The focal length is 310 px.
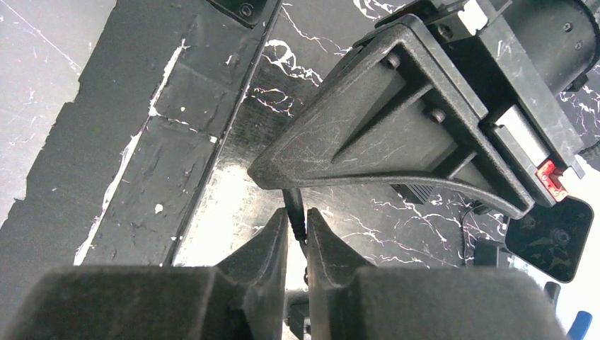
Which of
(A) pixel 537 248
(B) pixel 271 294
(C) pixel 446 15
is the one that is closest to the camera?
(B) pixel 271 294

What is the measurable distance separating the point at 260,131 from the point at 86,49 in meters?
0.155

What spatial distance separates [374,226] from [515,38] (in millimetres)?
287

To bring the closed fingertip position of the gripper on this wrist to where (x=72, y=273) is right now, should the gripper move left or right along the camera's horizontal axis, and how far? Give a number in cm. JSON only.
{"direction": "left", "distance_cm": 2.3}

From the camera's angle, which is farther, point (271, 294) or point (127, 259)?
point (127, 259)

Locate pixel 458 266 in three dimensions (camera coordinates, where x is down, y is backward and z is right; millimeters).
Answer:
(133, -434, 225)

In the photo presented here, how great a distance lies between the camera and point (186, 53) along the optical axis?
27.2 centimetres

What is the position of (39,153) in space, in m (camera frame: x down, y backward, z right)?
(-0.015, -0.230, -0.198)

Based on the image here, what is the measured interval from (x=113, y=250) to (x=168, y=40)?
0.185 m

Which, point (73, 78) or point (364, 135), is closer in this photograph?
point (364, 135)

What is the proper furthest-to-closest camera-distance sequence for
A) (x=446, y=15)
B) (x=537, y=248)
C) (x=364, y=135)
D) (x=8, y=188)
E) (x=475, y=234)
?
1. (x=475, y=234)
2. (x=8, y=188)
3. (x=537, y=248)
4. (x=364, y=135)
5. (x=446, y=15)

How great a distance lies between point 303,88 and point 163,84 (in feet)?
0.443

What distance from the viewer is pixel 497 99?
0.385ft

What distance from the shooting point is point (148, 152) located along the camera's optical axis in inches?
10.37

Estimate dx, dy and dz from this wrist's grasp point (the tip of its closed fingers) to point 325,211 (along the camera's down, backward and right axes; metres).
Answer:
(0.023, -0.189, 0.029)

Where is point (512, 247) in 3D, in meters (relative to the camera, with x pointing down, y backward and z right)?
(0.043, -0.174, 0.122)

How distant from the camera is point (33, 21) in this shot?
0.740 feet

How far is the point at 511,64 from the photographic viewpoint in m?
0.104

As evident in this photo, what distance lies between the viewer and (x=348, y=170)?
13.2 cm

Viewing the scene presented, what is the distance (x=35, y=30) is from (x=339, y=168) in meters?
0.256

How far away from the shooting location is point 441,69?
4.32 inches

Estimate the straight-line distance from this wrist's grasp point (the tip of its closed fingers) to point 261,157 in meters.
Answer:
0.035

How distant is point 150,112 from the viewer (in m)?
0.260

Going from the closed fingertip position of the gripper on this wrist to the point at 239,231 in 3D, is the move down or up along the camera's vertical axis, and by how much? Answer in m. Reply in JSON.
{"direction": "down", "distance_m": 0.037}

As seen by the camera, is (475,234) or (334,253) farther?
(475,234)

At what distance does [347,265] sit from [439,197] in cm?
37.6

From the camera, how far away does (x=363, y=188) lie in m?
0.357
